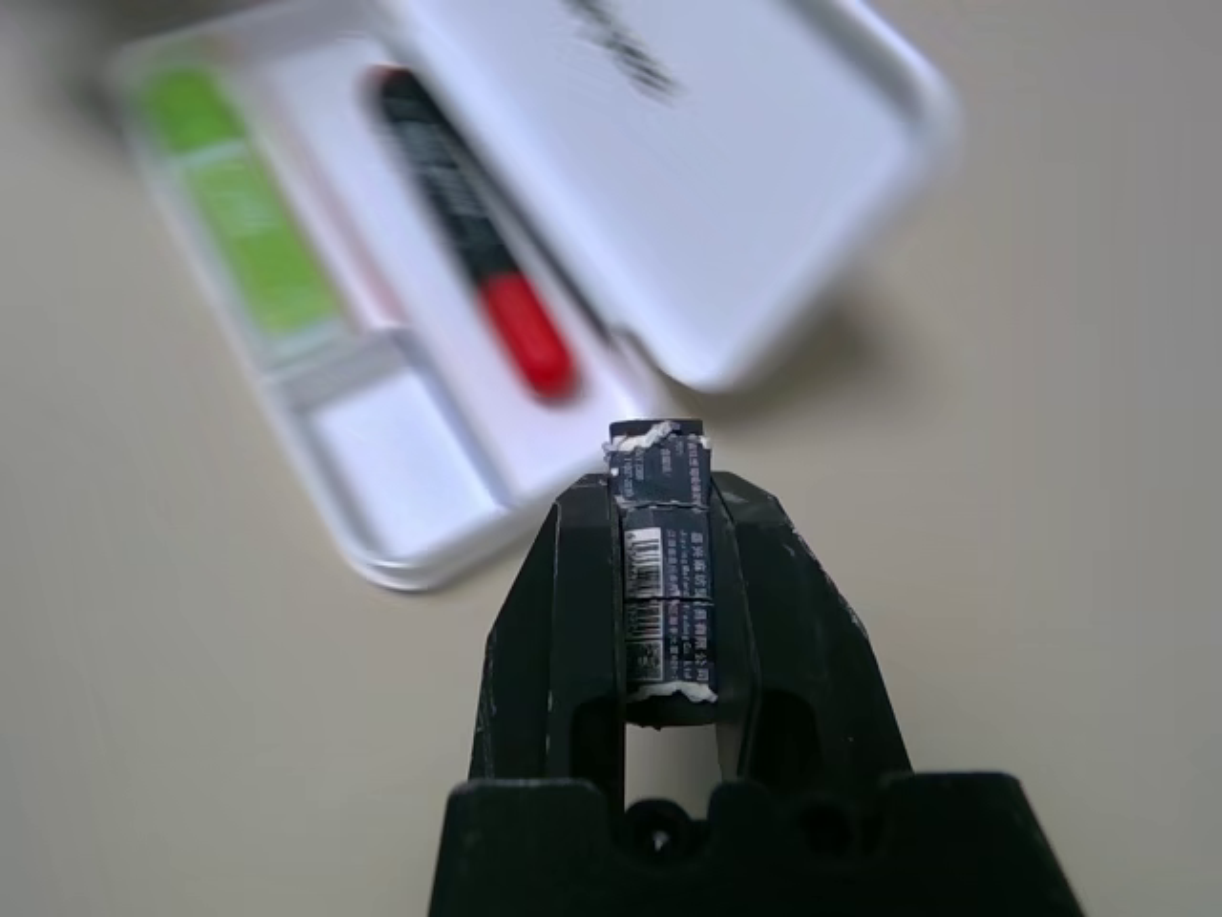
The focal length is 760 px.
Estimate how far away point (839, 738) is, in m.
0.076
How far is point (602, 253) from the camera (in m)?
0.205
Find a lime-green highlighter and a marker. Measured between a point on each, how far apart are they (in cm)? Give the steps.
Lime-green highlighter: pixel (294, 316), depth ≈ 19.7 cm
Marker: pixel (527, 333), depth ≈ 19.5 cm
Difference across the image ≈ 6.2 cm
Depth difference = 19.7 - 19.5 = 0.2 cm
Total distance = sqrt(difference across the image^2 + depth difference^2) = sqrt(6.2^2 + 0.2^2) = 6.2 cm
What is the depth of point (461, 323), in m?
0.206
